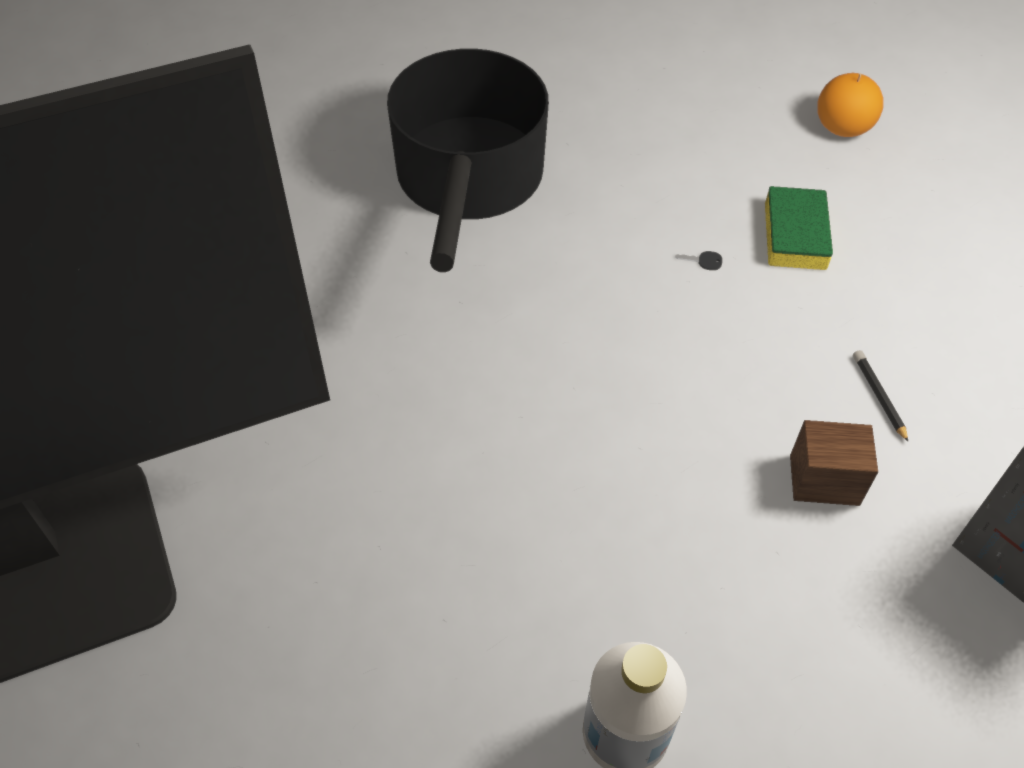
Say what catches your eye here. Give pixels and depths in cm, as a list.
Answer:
- sponge [798, 228]: 113.0 cm
- pencil [880, 393]: 102.8 cm

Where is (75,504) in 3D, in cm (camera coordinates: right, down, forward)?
(-38.2, 10.5, 95.0)

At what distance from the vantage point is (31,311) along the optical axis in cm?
69.2

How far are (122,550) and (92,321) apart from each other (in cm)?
28.0

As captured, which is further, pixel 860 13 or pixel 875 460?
pixel 860 13

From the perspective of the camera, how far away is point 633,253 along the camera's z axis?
1.143m

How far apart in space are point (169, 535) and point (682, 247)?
0.589 metres

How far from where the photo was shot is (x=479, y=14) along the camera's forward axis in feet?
4.536

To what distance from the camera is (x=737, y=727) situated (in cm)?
85.0

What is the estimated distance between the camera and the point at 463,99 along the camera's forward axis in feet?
4.073

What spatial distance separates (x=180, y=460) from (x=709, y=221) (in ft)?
1.964

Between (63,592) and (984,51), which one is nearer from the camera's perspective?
(63,592)

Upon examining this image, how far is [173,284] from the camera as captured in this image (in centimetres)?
72.3

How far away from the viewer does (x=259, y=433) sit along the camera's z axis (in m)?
1.007

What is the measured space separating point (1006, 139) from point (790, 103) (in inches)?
9.77

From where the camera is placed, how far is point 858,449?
36.69 inches

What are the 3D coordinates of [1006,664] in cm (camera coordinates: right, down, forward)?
(40.2, 22.8, 88.2)
